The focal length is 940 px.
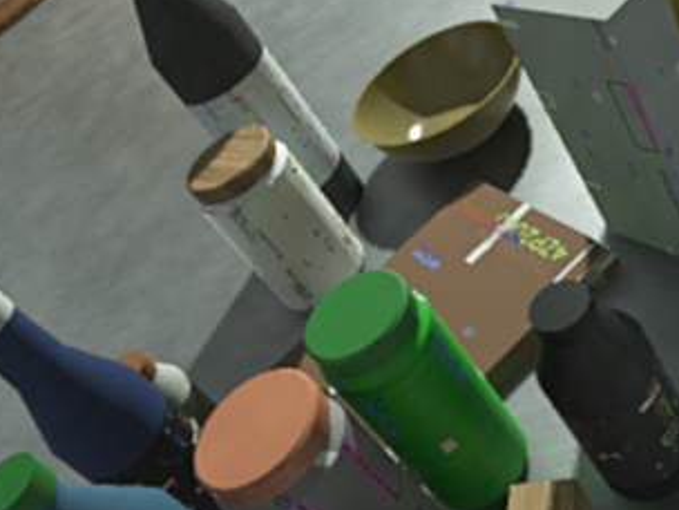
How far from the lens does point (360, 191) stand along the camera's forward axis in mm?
805

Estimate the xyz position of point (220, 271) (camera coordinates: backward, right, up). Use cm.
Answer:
(-84.6, -10.2, -1.5)

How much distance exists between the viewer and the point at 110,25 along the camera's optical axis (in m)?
1.53

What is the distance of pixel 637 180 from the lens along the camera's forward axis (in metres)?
0.53

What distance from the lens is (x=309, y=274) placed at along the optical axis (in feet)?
2.31

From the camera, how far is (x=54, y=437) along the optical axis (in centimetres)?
51.7

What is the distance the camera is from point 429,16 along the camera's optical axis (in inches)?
38.30

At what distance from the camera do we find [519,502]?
48.0cm

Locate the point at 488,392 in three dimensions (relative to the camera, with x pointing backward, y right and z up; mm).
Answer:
(-497, 79, -74)

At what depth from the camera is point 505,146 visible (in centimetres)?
74.3

